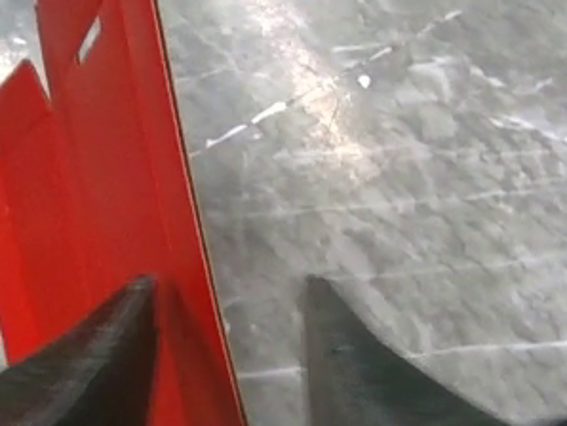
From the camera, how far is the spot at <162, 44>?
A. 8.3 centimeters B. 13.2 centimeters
B. 13.2 centimeters
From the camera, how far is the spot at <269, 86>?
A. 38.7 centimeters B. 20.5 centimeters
A. 38.7 centimeters
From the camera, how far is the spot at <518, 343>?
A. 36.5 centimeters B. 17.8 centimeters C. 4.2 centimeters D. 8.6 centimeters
A. 36.5 centimeters
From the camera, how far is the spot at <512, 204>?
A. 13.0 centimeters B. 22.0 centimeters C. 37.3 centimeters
C. 37.3 centimeters
